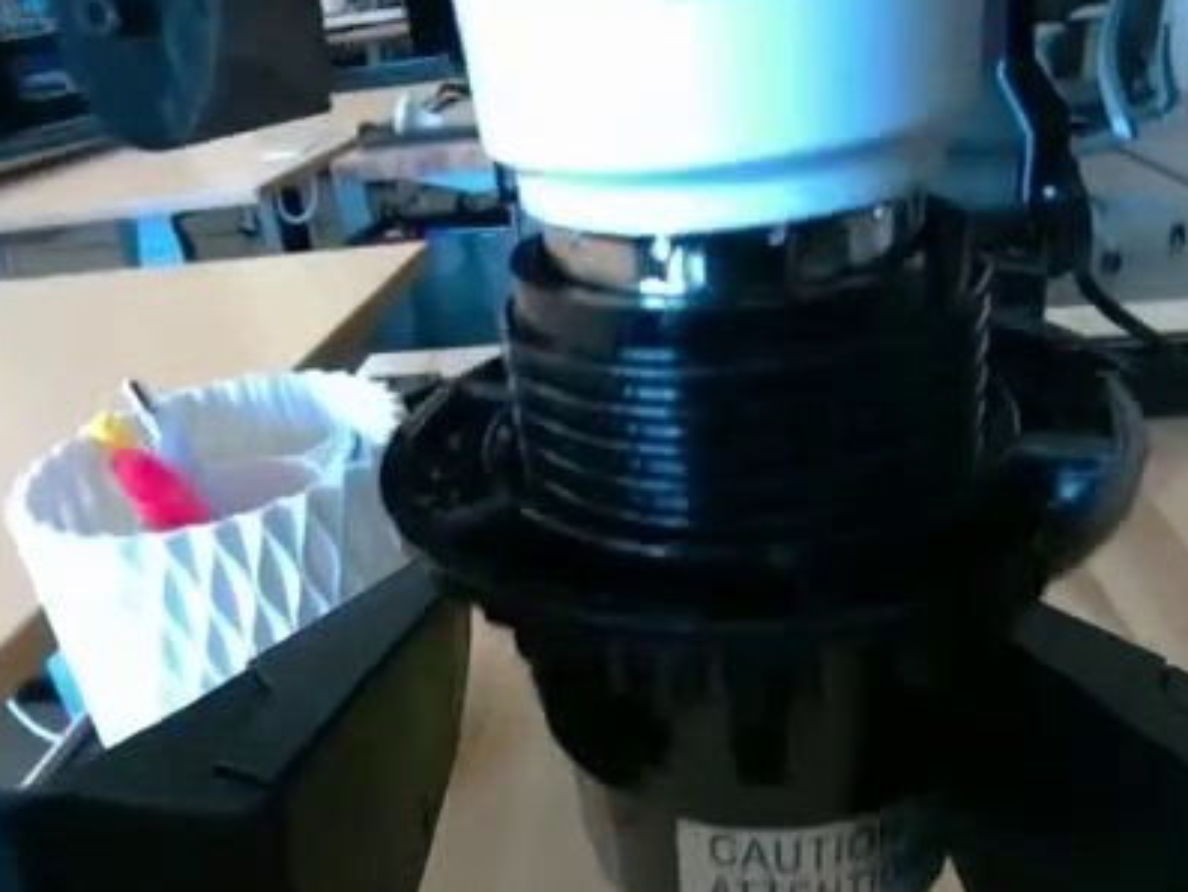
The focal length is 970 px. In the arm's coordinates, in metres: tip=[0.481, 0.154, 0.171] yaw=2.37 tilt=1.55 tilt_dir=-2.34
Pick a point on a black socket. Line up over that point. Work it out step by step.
Black socket: pixel (758, 621)
Spot straight below the gripper: below the image
Gap right in the image: about 0.004 m
Gap up in the image: about -0.037 m, after correcting for the viewing angle (in raw pixels, the point is above the landing spot)
Image right, in the arm's axes = (cos(yaw), sin(yaw)) = (cos(2.37), sin(2.37)) = (-0.717, 0.697)
Image up, in the arm's axes = (-sin(yaw), cos(yaw)) = (-0.697, -0.717)
Move = gap right * image right + gap up * image up = 0.004 * (-0.717, 0.697) + (-0.037) * (-0.697, -0.717) = (0.023, 0.029) m
Target = tip + move = (0.481, 0.154) + (0.023, 0.029) = (0.504, 0.183) m
Length of the move = sqrt(0.023^2 + 0.029^2) = 0.037 m
Lined up already (within 0.02 m)? 0.037 >= 0.02, so no
